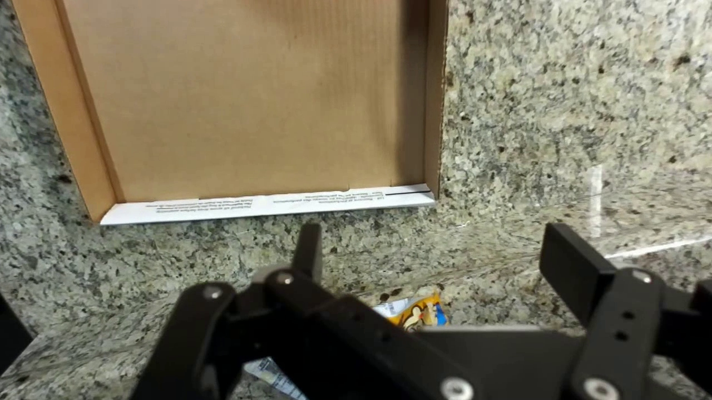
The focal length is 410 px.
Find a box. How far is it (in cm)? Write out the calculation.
Pixel: (243, 107)
Edges: (51, 112), (441, 112)
Size in the image = 441 − 51 = 390 px
Real size ≈ 33.5 cm
Distance = focal length × real size / size in the image = 410 × 33.5 / 390 = 35.2 cm
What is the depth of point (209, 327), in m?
0.094
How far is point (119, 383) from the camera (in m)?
0.364
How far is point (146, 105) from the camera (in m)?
0.378
